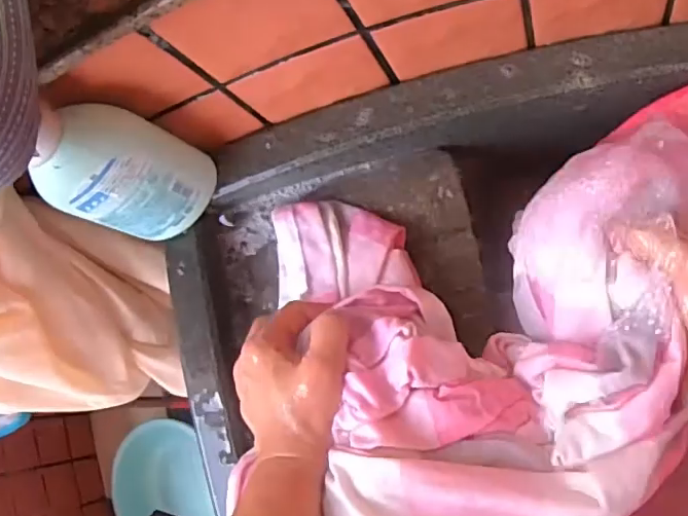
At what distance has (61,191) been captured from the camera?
385mm

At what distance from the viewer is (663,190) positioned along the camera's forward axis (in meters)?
0.354

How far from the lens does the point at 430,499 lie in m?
0.321

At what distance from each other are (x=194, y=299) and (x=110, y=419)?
1.083 metres

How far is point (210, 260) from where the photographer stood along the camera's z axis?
500 mm

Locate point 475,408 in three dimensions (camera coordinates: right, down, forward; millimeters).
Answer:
(75, 87, 352)

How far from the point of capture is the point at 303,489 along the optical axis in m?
0.345

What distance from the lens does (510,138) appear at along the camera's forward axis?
49.7cm

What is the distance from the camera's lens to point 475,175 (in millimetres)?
536

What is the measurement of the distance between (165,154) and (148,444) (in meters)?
0.945

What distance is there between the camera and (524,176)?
0.529 metres

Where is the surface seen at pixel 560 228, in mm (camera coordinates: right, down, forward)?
(130, -20, 369)

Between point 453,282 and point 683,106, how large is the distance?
0.720ft

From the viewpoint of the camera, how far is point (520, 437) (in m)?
0.352

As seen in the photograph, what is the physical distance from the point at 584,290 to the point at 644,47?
199mm

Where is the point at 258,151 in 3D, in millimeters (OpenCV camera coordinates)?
(-69, -85, 493)
